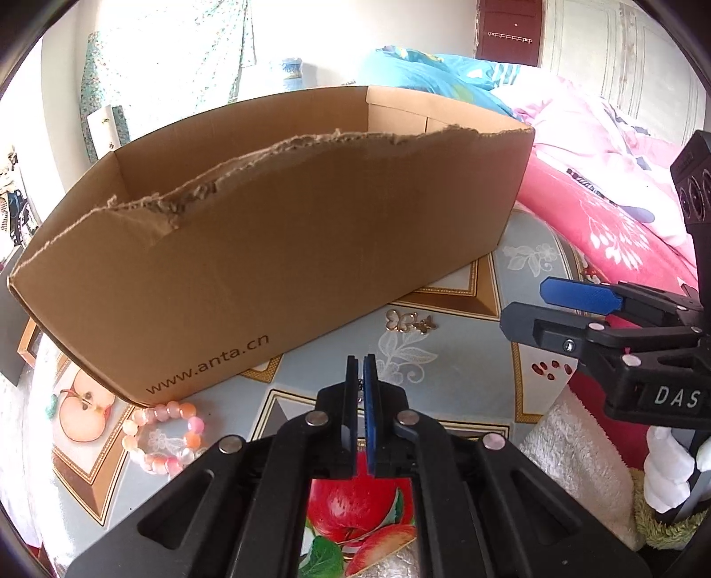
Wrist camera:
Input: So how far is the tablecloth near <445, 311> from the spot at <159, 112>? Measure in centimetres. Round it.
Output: approximately 219 cm
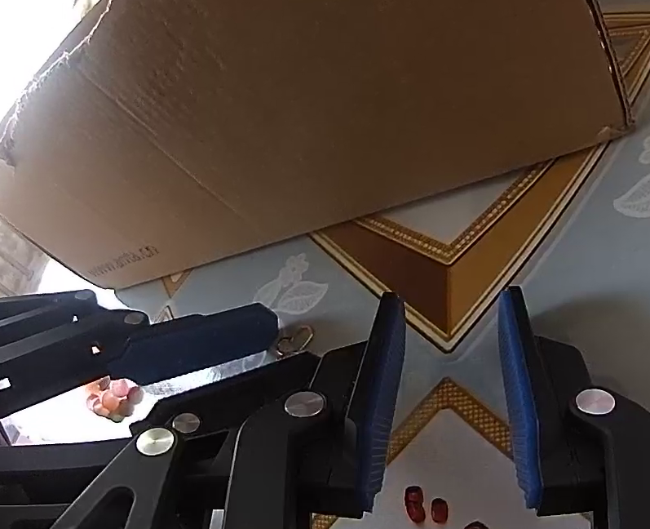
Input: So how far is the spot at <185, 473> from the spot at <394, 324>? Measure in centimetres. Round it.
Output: approximately 6 cm
